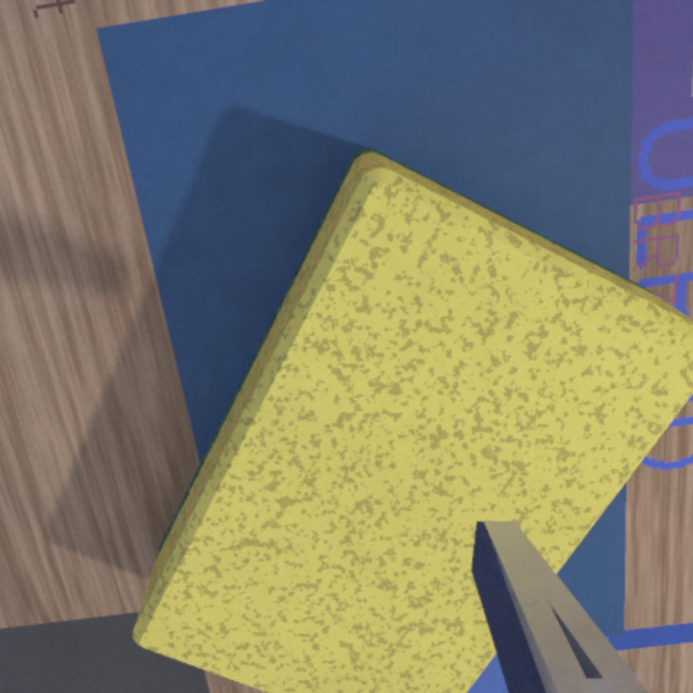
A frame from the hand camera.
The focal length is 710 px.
Operator: Determine the left-right offset of the sponge at 410,442 from the fingertips.
1) 2.8 cm left
2) 2.8 cm right
Robot: 2)
Operator: Give the up/down error between the gripper's forward axis and the spot at 417,38, measured in the wrist camera view.
1) 6.1 cm up
2) 6.1 cm down
Robot: 1)
Operator: Would a 7.9 cm advance of the TCP along its approach vector fall short of the sponge at 410,442?
1) Yes
2) No
Robot: 2)
